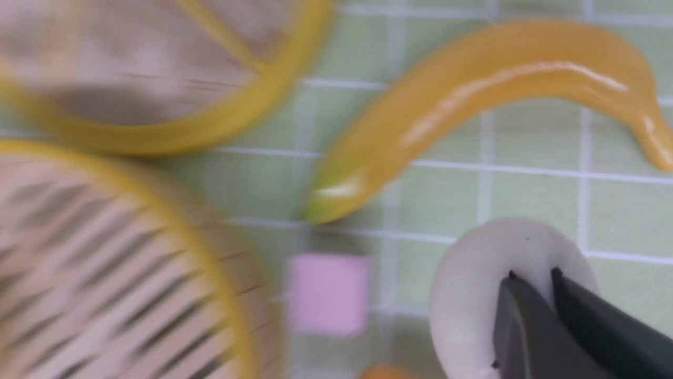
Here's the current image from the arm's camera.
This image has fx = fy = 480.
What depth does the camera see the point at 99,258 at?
0.25 metres

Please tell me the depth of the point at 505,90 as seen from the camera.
0.22 metres

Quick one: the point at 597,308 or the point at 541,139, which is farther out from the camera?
The point at 541,139

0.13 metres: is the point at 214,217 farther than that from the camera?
Yes

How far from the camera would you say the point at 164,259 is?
0.25 metres

